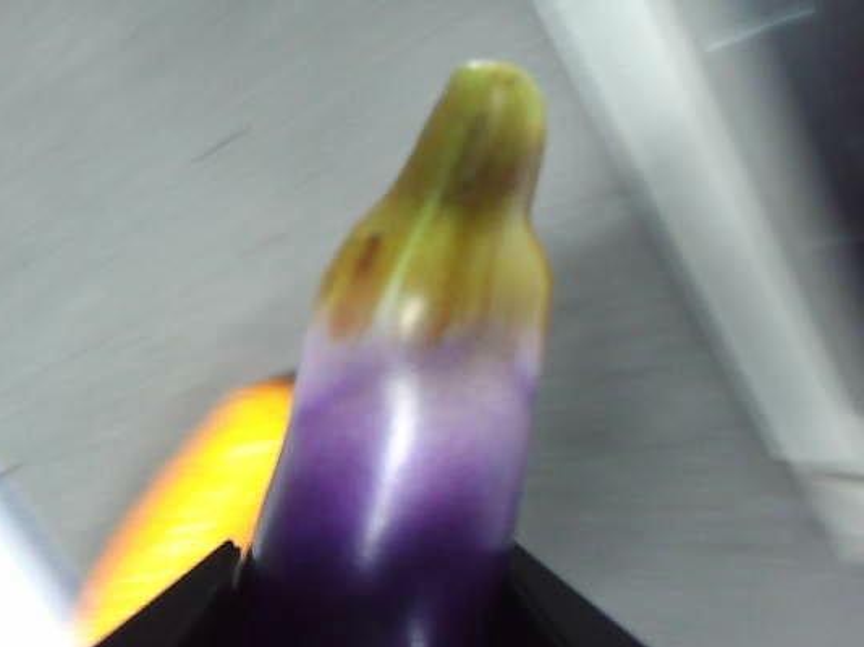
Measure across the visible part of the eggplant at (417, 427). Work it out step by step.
Physical span ≈ 3.2 cm
Edges: (293, 409), (525, 443)
Apparent span = √((525 - 293)² + (443 - 409)²) = 234 px
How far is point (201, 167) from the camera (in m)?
0.31
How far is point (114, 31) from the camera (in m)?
0.30
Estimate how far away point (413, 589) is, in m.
0.09
